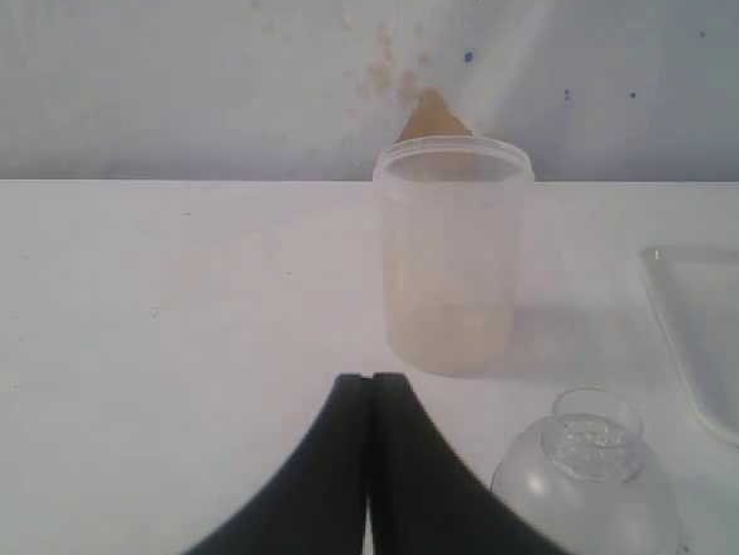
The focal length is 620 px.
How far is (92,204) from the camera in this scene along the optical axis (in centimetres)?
68.2

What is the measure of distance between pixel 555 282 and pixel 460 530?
1.537 ft

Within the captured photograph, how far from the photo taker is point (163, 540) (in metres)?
0.320

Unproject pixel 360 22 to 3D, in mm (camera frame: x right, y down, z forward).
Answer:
(-10, -284, 679)

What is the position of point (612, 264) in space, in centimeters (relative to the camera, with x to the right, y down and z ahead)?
(20.6, -1.1, 53.6)

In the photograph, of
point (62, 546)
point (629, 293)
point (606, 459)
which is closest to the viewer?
point (606, 459)

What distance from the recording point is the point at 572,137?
73.3cm

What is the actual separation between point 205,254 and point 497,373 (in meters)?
0.297

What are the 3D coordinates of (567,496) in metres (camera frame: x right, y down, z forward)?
(0.084, 0.092, 0.272)

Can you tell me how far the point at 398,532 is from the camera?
7.0 cm

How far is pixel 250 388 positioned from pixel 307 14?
44.9cm

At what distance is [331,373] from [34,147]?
581 millimetres

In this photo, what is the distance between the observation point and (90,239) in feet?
1.995

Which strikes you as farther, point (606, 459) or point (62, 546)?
point (62, 546)

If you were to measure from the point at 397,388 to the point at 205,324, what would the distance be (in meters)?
0.393

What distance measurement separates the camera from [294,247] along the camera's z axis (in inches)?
23.01

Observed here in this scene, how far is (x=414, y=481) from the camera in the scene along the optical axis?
0.080 meters

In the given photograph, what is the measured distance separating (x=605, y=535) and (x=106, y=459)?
0.878ft

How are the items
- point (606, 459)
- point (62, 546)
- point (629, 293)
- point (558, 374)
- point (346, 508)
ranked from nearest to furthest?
point (346, 508), point (606, 459), point (62, 546), point (558, 374), point (629, 293)

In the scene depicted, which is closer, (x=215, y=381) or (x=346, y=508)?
(x=346, y=508)

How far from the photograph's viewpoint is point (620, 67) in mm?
686

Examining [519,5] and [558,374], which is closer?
[558,374]

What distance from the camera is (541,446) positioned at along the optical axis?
29.0 cm
